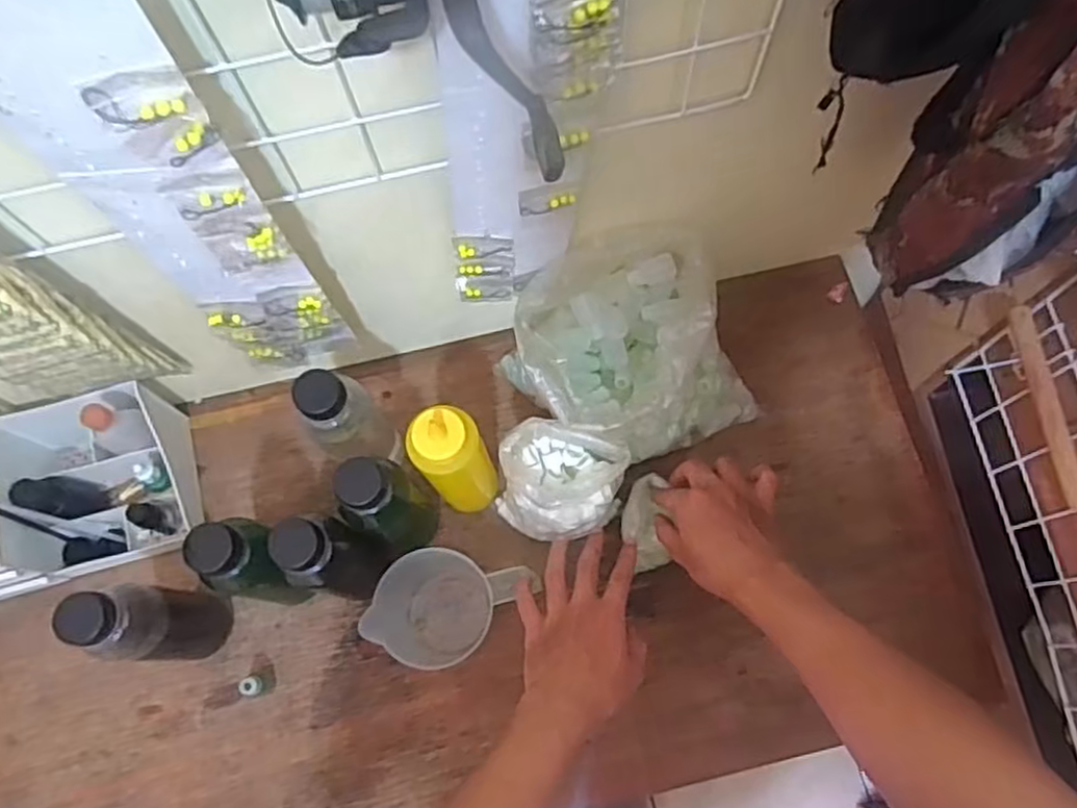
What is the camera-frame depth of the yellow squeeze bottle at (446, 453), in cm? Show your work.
Edge pixels: (417, 414), (493, 504)
Physical span across the line of sight ~ 10.8 cm
Apparent span = sqrt((493 - 417)**2 + (504 - 414)**2) = 118 px
Focal length ~ 720 px
Depth = focal length * physical span / apparent span = 720 * 10.8 / 118 = 65.9 cm
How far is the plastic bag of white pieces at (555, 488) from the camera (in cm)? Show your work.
Edge pixels: (498, 462), (629, 462)
Physical span across the line of sight ~ 12.5 cm
Apparent span = 629 - 498 = 131 px
Depth = focal length * physical span / apparent span = 720 * 12.5 / 131 = 68.7 cm
